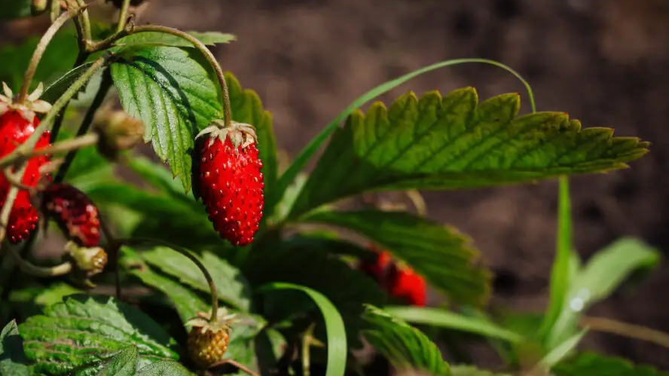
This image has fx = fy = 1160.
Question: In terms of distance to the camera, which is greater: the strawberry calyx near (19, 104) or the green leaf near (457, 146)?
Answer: The green leaf is the farther one.

